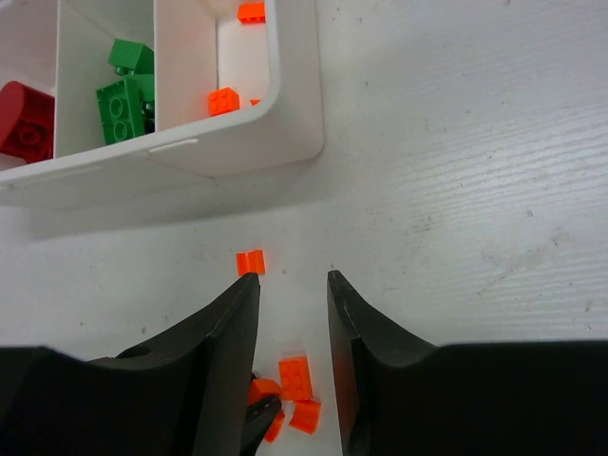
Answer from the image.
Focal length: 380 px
Question: Sliding the green brick located at (131,57) straight sideways in the image until it meets the orange brick located at (224,100), which direction would it travel: left or right?
a. right
b. left
Answer: a

Question: If you removed whichever of the orange brick located at (224,100) or the square green block located at (119,102) is further right in the image, which would remain?
a. the orange brick
b. the square green block
Answer: b

Question: Scanning sideways across the image, starting from which edge, left or right, would the green brick located at (131,57) turn up later?
a. left
b. right
Answer: b

Question: If only the right half of the picture were blacked out, would the square green block located at (119,102) be mostly blacked out too?
a. no
b. yes
Answer: a

